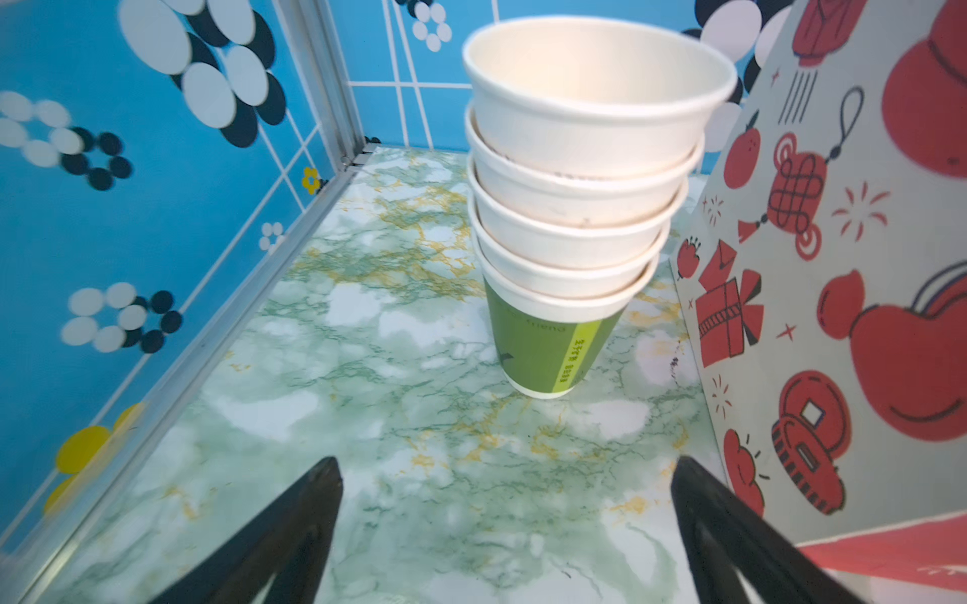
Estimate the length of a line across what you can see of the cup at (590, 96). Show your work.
Real size ≈ 6.8 cm
Opposite edges: (472, 87), (715, 107)
Size in the image = √((715 - 472)² + (107 - 87)²) = 244 px
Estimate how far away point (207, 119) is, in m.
0.292
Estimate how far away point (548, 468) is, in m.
0.197
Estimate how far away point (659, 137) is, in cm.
9.4
